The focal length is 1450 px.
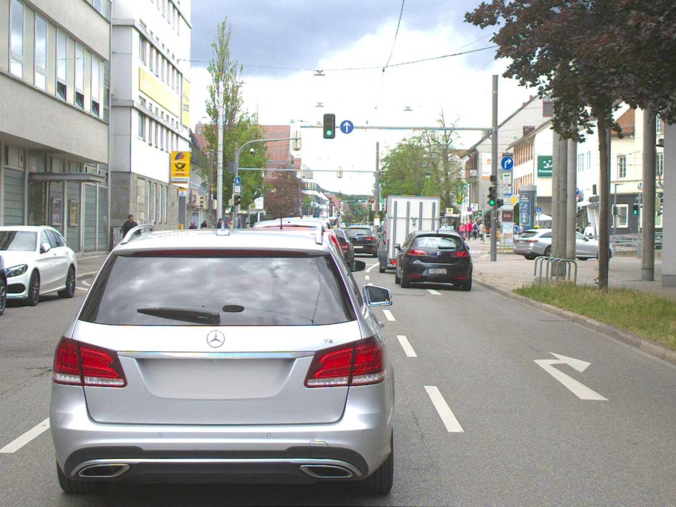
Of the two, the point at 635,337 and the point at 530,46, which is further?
the point at 530,46

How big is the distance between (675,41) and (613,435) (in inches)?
407

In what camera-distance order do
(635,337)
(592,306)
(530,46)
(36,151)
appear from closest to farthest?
(635,337)
(592,306)
(530,46)
(36,151)

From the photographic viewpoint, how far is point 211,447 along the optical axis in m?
6.87

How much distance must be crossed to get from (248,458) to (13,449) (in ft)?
11.4

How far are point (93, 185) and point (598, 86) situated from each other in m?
32.4

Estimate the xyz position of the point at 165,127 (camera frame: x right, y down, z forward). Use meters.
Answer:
(-8.42, -6.09, 70.62)

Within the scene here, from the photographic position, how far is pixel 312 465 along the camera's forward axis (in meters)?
6.86

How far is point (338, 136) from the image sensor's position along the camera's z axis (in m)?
60.3

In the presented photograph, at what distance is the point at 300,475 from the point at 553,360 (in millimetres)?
10459

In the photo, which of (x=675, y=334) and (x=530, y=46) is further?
(x=530, y=46)

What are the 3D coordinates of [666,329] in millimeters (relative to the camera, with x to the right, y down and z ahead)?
(4401, 1017, 19479)

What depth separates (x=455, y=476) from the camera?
877cm

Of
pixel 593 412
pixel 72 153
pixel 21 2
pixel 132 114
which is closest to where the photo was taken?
pixel 593 412

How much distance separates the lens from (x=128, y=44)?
63.5 m

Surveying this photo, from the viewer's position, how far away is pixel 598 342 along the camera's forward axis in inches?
785

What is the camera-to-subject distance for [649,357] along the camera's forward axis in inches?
704

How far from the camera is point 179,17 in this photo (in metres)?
77.1

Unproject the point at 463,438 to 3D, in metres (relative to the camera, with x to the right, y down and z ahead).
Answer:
(0.89, 1.31, 10.32)

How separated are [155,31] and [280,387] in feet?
197

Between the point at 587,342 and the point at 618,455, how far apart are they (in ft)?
33.4

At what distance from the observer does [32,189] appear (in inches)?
1796

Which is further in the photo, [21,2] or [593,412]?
[21,2]
